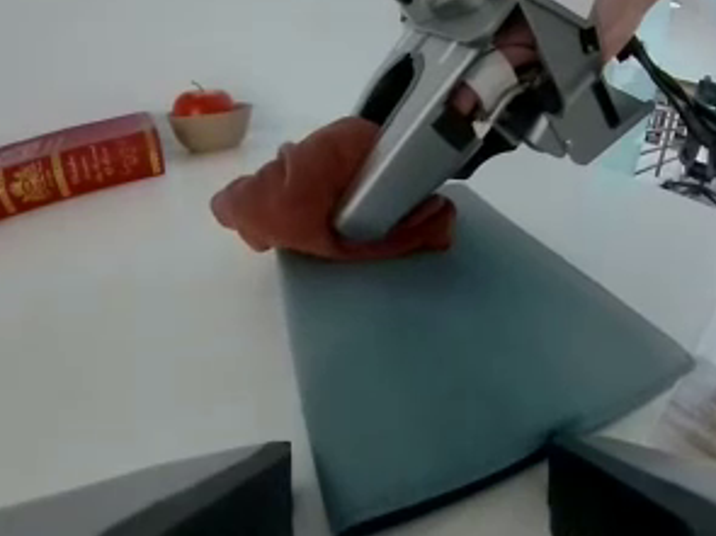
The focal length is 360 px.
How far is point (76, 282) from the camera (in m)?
0.18
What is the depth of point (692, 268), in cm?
24.8
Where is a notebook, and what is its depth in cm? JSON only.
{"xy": [457, 343], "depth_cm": 13.0}
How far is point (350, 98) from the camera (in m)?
0.60
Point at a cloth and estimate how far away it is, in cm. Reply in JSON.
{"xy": [292, 192], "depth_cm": 16.3}
